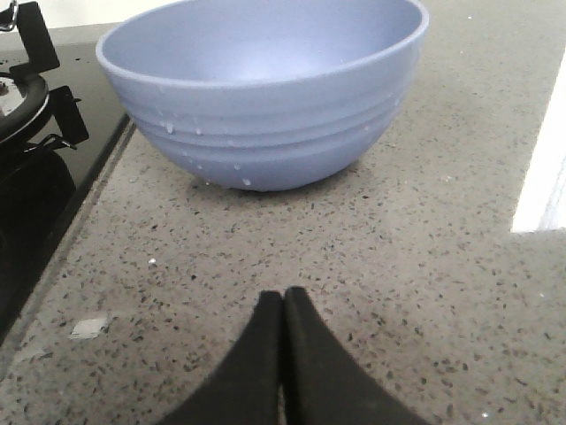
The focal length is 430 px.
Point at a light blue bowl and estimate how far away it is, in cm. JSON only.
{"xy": [262, 95], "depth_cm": 15.7}
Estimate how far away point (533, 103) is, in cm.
27.5
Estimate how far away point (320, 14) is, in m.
0.262
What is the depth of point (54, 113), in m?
0.307
